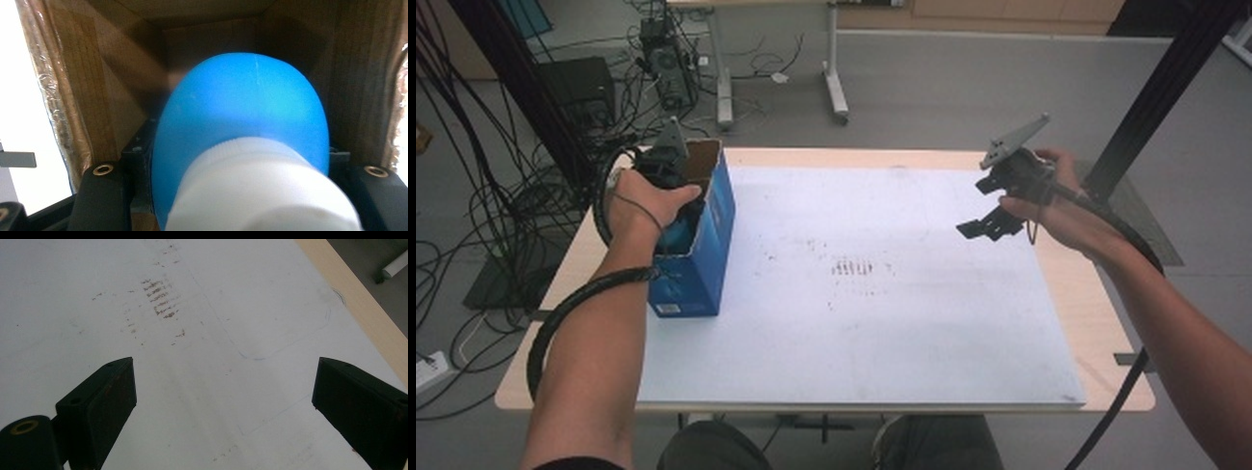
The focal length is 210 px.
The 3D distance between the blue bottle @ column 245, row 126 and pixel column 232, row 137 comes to 0.6 cm.
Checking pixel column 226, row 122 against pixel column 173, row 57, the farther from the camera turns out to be pixel column 173, row 57.
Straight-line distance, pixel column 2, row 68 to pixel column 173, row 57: 20.0 cm.
